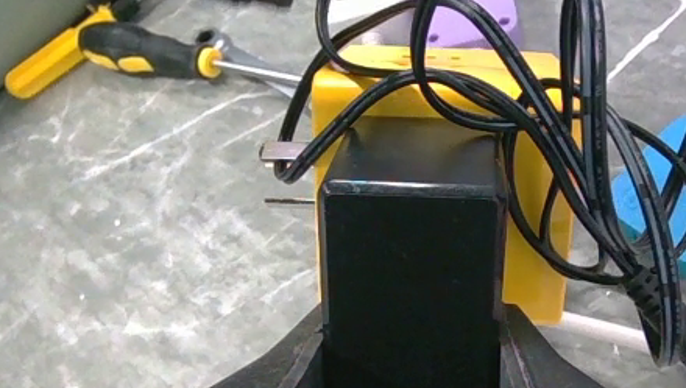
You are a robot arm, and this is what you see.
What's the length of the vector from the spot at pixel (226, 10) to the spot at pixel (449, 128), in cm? 36.0
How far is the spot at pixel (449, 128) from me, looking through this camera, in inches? 5.3
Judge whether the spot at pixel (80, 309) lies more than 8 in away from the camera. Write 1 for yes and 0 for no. 1
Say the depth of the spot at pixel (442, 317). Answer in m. 0.110
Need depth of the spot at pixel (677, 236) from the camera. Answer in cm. 25.6
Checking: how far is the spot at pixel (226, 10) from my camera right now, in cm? 46.6
